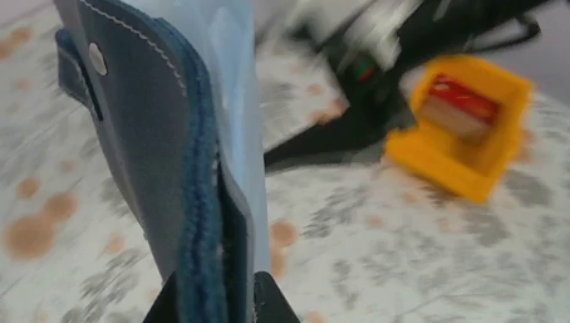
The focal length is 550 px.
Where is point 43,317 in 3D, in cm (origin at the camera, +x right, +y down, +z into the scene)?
(-20.1, 12.9, 44.1)

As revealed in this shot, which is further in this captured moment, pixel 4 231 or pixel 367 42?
pixel 4 231

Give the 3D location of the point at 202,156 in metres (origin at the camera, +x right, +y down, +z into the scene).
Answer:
(-0.013, -0.001, 0.083)

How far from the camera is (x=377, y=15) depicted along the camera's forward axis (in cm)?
22.5

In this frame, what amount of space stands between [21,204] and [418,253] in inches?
15.67

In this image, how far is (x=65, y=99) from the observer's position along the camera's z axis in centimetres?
58.9

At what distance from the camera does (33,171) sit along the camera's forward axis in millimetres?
522

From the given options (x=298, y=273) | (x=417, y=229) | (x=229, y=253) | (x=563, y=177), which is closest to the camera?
(x=229, y=253)

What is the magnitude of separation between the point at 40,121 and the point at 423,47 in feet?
1.45

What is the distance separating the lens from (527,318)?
0.57 m

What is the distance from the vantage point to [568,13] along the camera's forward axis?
817mm

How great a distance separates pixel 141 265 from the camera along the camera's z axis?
0.49 meters

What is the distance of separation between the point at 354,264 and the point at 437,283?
0.08 metres

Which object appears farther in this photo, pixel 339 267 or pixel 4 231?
pixel 339 267

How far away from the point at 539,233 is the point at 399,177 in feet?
0.53

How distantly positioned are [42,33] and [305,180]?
37.8 cm

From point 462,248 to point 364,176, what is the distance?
0.12 m

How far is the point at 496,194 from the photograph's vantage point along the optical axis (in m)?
0.67

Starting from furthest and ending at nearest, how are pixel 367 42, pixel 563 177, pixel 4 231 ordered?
pixel 563 177, pixel 4 231, pixel 367 42

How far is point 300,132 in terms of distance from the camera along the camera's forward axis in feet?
0.93

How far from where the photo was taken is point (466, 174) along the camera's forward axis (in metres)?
0.62

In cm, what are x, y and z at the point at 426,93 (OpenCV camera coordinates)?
(17.1, -8.5, 69.2)

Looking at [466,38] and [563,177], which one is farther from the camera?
[563,177]
